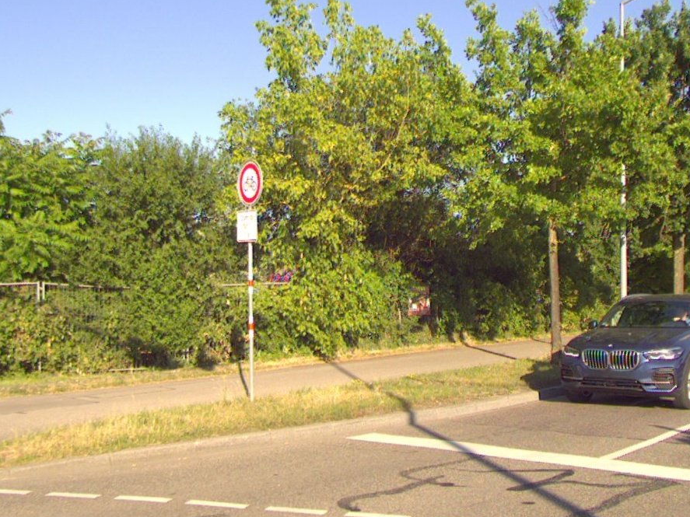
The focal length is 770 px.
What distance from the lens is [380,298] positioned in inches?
822

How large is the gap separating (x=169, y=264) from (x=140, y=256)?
80 centimetres

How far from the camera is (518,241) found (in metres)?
25.4

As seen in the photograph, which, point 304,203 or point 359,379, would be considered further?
point 304,203

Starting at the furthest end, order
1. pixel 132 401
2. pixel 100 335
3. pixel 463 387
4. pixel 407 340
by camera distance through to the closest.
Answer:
pixel 407 340
pixel 100 335
pixel 463 387
pixel 132 401

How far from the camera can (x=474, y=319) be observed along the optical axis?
24.8 m

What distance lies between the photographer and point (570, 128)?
56.2ft

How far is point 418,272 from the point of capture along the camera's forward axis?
24.3 metres

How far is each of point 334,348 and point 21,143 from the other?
27.9 ft

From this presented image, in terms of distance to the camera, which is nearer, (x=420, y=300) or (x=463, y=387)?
(x=463, y=387)

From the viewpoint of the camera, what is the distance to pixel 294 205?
18588mm

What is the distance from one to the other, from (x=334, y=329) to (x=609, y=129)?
7608 mm

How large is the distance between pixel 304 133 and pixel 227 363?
16.4ft

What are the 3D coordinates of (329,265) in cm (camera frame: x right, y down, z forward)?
(-39, 18, 1881)

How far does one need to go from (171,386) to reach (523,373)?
21.5ft

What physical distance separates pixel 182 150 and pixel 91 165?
2.21 metres

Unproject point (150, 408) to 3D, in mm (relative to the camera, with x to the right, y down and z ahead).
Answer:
(-2639, 1955, 10279)

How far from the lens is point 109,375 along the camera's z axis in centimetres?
1410

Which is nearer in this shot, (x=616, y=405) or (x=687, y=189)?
(x=616, y=405)

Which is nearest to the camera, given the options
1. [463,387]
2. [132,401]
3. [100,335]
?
[132,401]

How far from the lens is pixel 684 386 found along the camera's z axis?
11580 mm

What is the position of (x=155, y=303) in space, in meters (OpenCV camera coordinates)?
(-4.19, 0.95, 16.81)

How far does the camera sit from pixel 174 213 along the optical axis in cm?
1707
